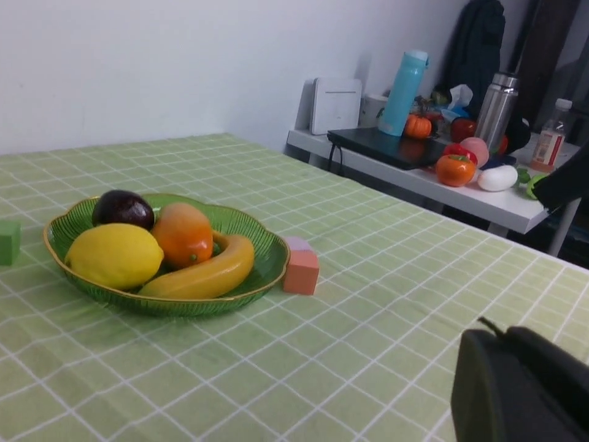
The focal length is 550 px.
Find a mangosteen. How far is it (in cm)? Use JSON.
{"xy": [123, 208], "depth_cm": 56.9}
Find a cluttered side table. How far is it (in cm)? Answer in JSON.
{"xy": [504, 212], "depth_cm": 112.4}
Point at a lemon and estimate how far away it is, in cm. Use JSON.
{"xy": [115, 255], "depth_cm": 50.5}
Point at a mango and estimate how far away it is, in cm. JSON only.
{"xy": [182, 234], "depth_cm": 56.6}
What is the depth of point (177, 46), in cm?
100.1
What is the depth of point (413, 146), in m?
1.433
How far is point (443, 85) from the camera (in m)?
2.036
